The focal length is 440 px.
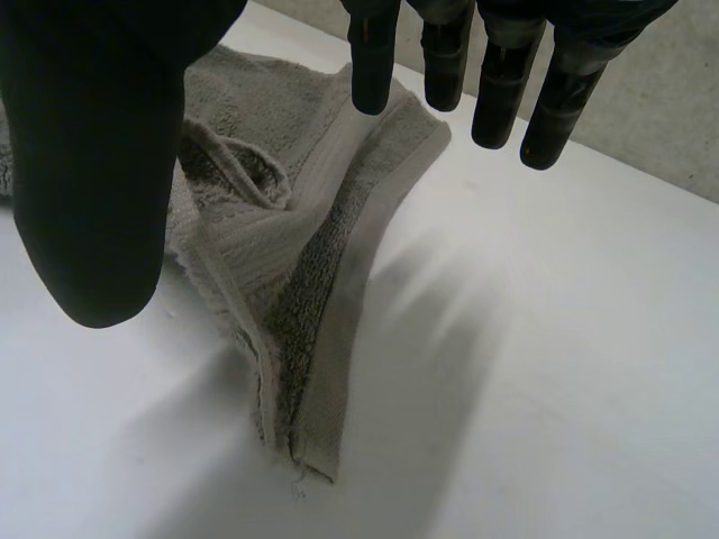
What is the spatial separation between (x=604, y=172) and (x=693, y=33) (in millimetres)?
185

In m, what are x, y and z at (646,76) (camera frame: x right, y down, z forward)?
(0.375, -0.243, 0.564)

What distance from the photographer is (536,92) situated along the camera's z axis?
63.1 cm

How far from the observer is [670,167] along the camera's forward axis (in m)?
0.59

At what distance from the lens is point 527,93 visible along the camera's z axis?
63.8 centimetres

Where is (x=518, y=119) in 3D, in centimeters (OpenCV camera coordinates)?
(23.8, -21.4, 64.4)

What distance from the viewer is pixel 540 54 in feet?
2.01

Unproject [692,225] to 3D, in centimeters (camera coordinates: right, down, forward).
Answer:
(38.2, -4.6, 49.7)

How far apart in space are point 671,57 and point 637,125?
0.08 m

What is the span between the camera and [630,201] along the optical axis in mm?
505

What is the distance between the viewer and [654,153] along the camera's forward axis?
0.59 m

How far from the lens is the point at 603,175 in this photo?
1.802 ft

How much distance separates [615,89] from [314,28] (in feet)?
1.59

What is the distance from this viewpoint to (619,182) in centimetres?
54.7

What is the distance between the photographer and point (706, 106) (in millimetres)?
546
